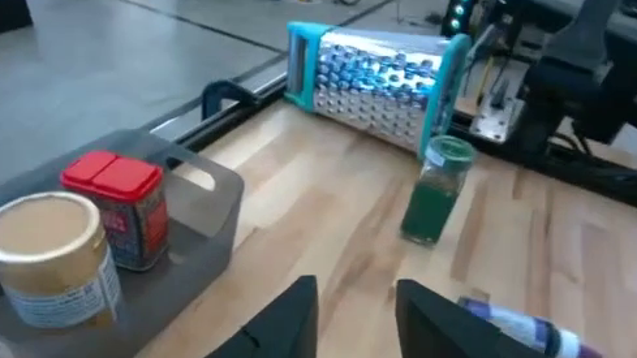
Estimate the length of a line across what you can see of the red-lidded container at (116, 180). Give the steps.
Real size ≈ 9.8 cm
Edge pixels: (94, 151), (162, 251)
Apparent size = √((162 - 94)² + (251 - 151)²) = 121 px
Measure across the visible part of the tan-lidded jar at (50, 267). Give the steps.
Real size ≈ 8.1 cm
Edge pixels: (29, 196), (68, 327)
Apparent size = √((68 - 29)² + (327 - 196)²) = 137 px
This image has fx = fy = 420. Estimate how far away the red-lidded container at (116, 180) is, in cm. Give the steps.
Distance from the camera = focal length × real size / apparent size = 420 × 9.8 / 121 = 34.0 cm
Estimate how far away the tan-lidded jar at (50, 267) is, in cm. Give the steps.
Distance from the camera = focal length × real size / apparent size = 420 × 8.1 / 137 = 24.8 cm
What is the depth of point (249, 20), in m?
3.511
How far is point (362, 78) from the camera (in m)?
0.542
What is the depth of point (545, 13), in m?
0.877
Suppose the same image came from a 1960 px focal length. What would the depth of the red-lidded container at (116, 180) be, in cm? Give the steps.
Distance from the camera = focal length × real size / apparent size = 1960 × 9.8 / 121 = 158.7 cm
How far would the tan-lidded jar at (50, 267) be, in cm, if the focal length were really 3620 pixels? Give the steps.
Distance from the camera = focal length × real size / apparent size = 3620 × 8.1 / 137 = 214.0 cm
